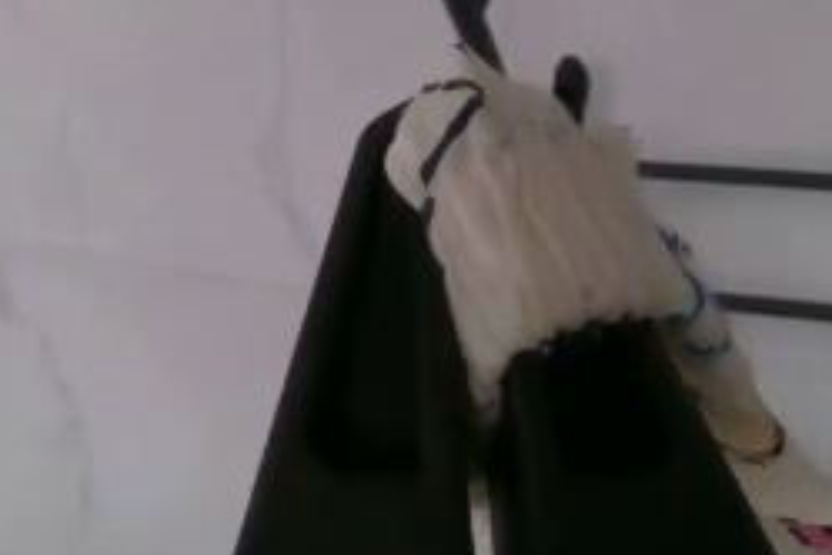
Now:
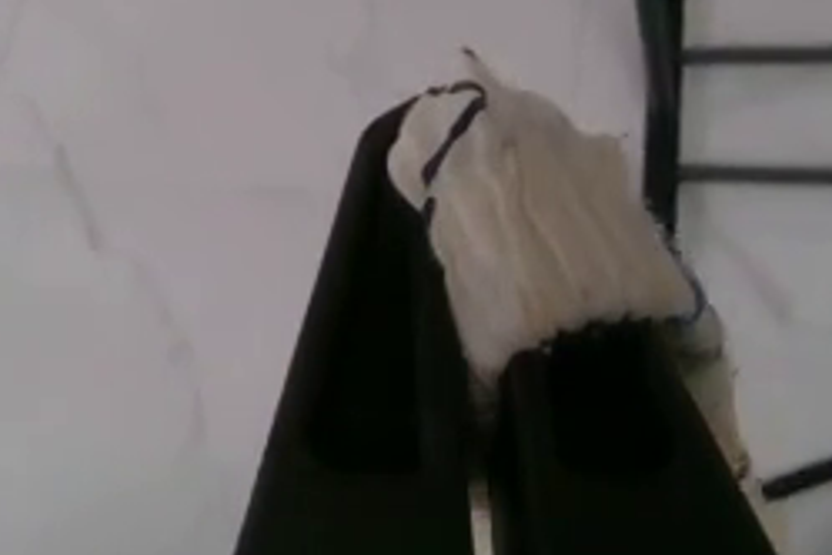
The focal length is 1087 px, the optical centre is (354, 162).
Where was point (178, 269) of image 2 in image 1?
[79, 344]
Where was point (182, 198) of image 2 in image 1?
[88, 273]
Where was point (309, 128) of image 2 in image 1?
[214, 211]
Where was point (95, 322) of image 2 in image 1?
out of view
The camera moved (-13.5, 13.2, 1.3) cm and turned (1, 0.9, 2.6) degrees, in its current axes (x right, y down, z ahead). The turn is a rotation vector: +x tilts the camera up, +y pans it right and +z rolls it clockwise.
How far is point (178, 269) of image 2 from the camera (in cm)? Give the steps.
Match in image 1: (79, 344)
Lens distortion: small
With the camera's turn undone = (79, 344) rotated by (-1, -0.9, -2.6) degrees = (69, 377)
Parallax in x = 69 - 178 = -109 px
Pixels from centre = 69 - 354 = -285 px
Depth = (focal length * move right - pixels from centre * move ahead) / parallax = (1087 * (-13.5) - (-285) * 1.3) / (-109) = (-14674.5 - (-370.5)) / (-109) = -14304 / (-109) = 131.2 cm
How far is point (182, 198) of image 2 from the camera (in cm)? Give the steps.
Match in image 1: (88, 273)
Lens distortion: small
With the camera's turn undone = (88, 273) rotated by (-1, -0.9, -2.6) degrees = (75, 305)
Parallax in x = 75 - 182 = -107 px
Pixels from centre = 75 - 354 = -279 px
Depth = (focal length * move right - pixels from centre * move ahead) / parallax = (1087 * (-13.5) - (-279) * 1.3) / (-107) = (-14674.5 - (-362.7)) / (-107) = -14311.8 / (-107) = 133.8 cm
